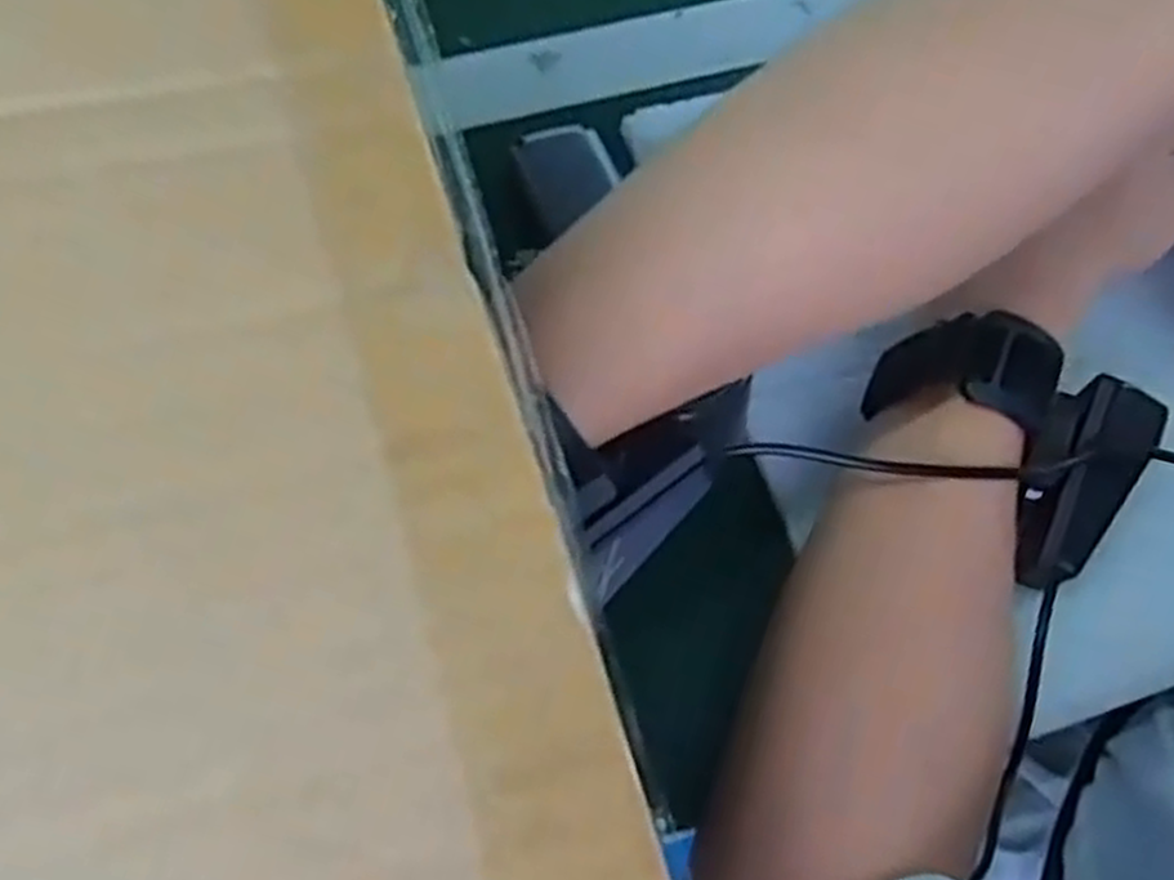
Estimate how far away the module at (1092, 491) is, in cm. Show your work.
Endpoints: (1138, 389), (1016, 580)
True span ≈ 7.4 cm
Span in pixels = sqrt((1138 - 1016)^2 + (580 - 389)^2) = 227 px
Focal length ≈ 1020 px
Depth = focal length * true span / span in pixels = 1020 * 7.4 / 227 = 33.3 cm
